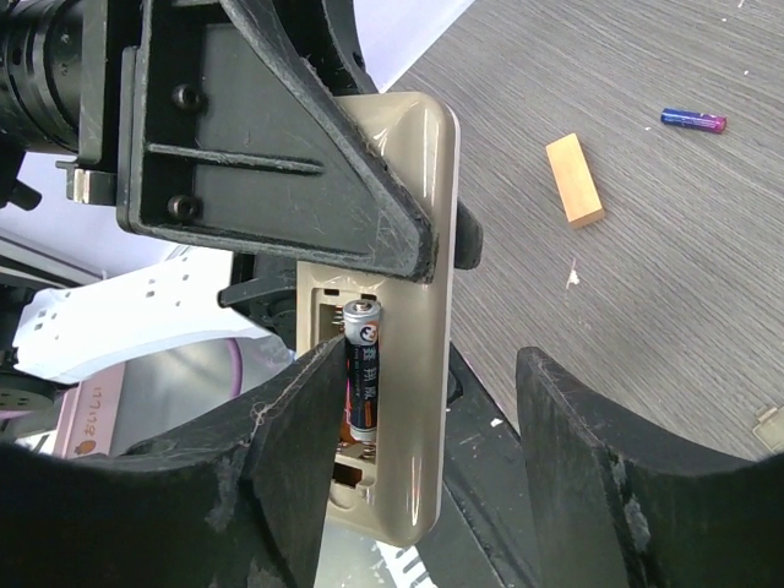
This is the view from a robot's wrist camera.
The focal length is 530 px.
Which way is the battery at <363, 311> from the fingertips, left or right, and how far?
1.8 centimetres to the left

